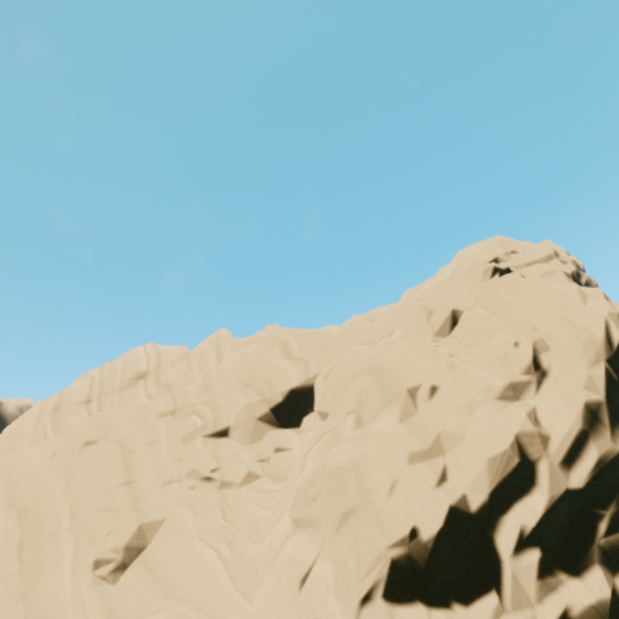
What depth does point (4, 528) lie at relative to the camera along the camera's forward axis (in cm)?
1523

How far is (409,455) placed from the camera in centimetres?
1095

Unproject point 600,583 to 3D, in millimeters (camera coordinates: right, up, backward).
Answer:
(6953, -6569, -9380)

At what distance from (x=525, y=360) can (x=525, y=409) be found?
1582mm

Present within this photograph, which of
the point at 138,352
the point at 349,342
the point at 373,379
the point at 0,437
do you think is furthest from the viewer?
the point at 138,352

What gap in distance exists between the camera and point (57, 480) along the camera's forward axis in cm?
1776

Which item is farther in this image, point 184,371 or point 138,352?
point 138,352

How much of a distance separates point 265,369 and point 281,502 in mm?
7318

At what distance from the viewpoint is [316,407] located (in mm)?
16553

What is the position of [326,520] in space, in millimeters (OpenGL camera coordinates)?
(512, -5575, -10900)

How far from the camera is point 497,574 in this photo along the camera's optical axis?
9715 mm

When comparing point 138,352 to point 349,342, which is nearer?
point 349,342

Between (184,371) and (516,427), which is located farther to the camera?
(184,371)

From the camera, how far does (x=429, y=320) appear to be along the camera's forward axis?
15.3 m

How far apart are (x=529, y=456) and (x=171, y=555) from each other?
11.8 m

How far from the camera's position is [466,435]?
1103 cm

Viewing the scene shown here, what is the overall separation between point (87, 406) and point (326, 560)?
20.7 metres

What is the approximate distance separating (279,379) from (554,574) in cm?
1250

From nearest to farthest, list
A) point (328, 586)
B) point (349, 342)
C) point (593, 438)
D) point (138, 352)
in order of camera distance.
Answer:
point (328, 586), point (593, 438), point (349, 342), point (138, 352)

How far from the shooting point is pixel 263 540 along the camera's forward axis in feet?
43.8

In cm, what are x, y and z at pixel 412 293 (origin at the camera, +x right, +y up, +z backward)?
(624, 85, -2396)

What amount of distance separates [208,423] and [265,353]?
4.42m

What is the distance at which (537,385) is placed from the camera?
11.7m
